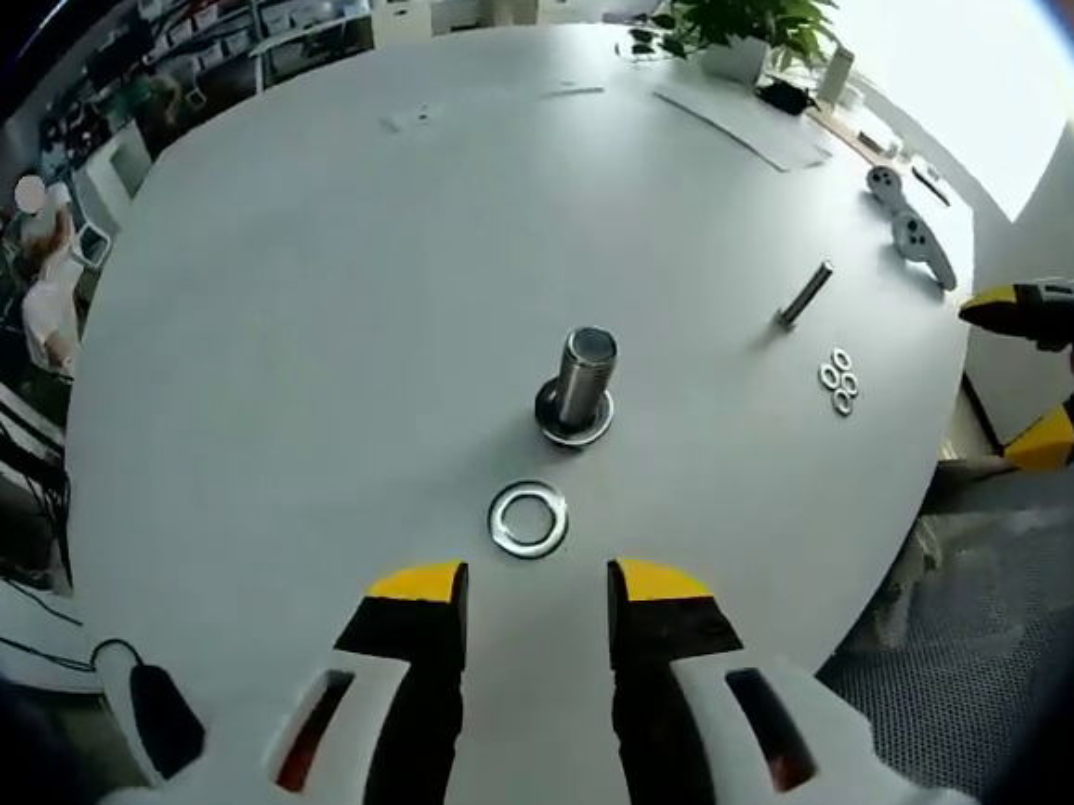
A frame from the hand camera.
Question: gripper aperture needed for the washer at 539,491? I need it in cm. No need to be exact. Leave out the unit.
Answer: 4

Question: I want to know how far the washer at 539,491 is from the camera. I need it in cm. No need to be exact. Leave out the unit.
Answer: 18

